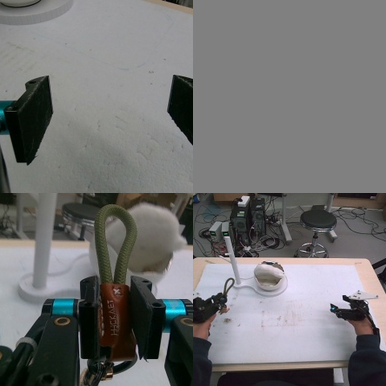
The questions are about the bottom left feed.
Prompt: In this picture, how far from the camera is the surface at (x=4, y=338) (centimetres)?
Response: The surface at (x=4, y=338) sits about 21.4 cm away.

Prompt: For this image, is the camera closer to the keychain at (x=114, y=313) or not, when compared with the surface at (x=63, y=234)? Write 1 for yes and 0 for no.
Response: 1

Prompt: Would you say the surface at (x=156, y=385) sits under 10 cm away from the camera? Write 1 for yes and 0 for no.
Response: 0

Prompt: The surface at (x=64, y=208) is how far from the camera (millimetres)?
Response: About 1147 mm from the camera.

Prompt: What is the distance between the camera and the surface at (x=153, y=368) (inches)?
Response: 9.1 in, roughly.

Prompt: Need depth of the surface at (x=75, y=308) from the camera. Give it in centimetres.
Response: I'd say 8.6 cm.

